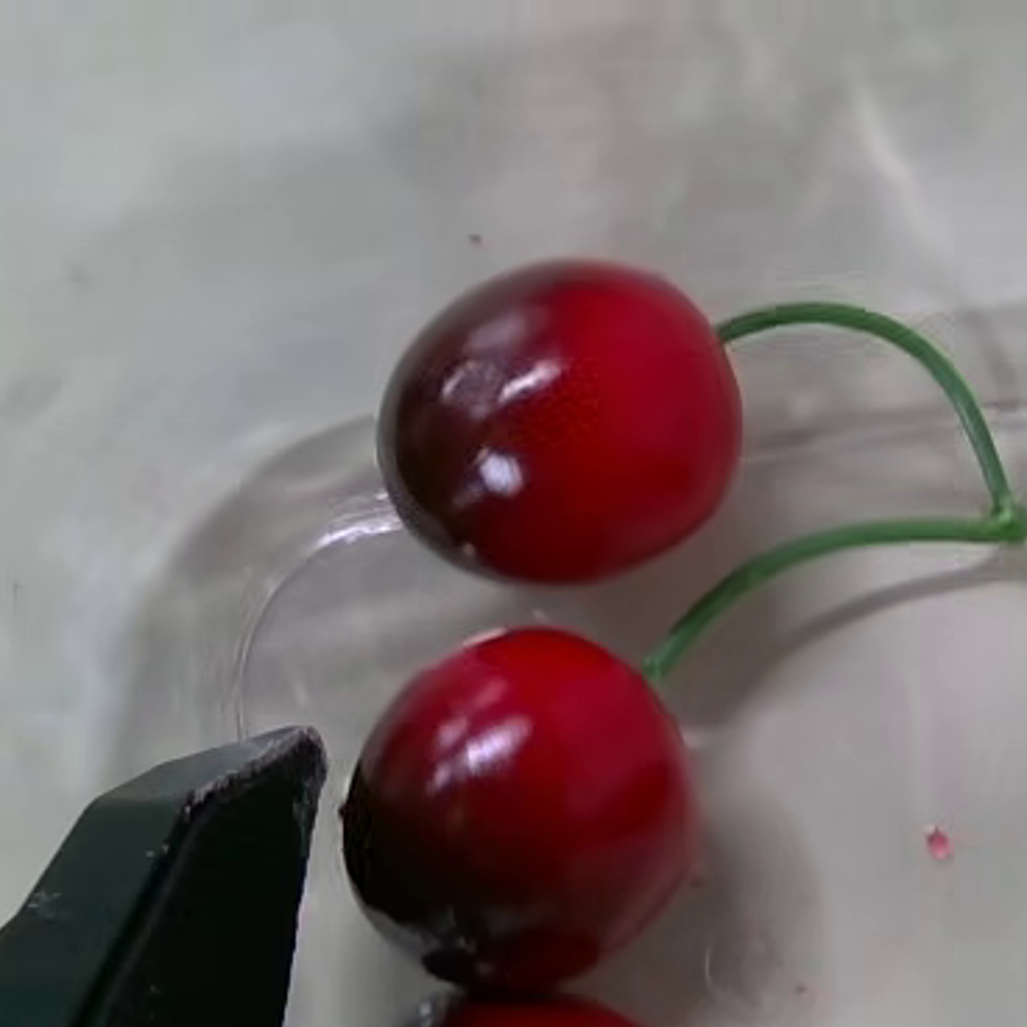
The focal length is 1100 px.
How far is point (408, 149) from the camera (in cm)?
11.8
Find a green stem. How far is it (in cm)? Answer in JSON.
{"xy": [1008, 523], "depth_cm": 10.4}
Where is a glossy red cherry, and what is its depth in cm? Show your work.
Location: (562, 411)
Edge pixels: (380, 422), (740, 422)
Span in pixels = 740 - 380 = 360 px
Physical span ≈ 3.2 cm
Depth = focal length × physical span / span in pixels = 1100 × 3.2 / 360 = 9.8 cm
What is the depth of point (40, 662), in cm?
11.5
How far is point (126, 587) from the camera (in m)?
0.114
